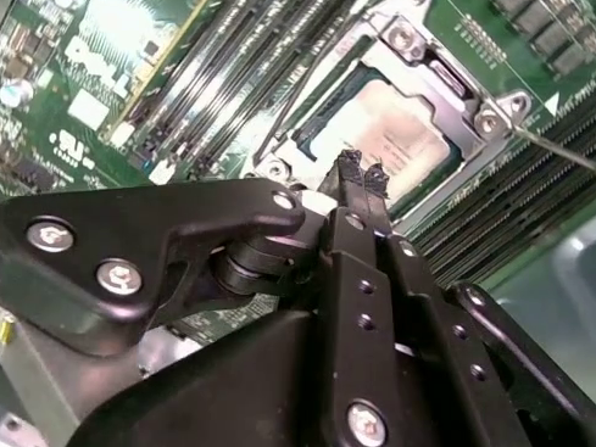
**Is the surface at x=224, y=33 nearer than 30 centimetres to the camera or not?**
Yes.

